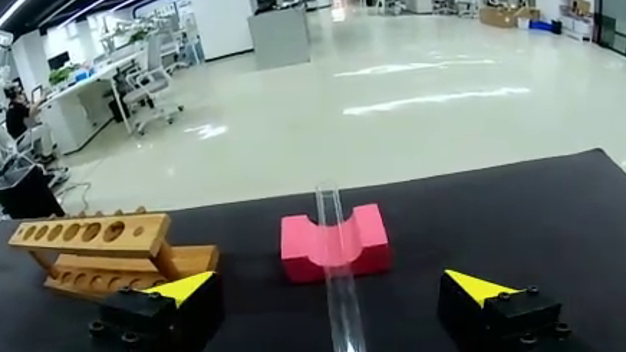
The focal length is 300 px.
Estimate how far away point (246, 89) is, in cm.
318.4
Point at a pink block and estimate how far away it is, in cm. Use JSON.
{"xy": [310, 247], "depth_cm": 22.1}
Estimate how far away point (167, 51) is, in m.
4.186
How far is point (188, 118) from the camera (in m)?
2.740
